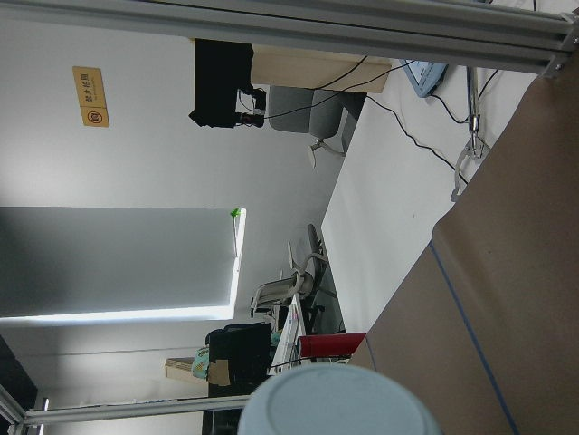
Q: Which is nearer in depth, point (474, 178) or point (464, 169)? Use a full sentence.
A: Of point (474, 178) and point (464, 169), the one in front from the camera's view is point (474, 178).
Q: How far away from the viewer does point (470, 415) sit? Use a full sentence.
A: The camera depth at point (470, 415) is 68.1 cm.
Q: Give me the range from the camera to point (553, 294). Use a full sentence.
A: The z-distance from the camera to point (553, 294) is 52.5 cm.
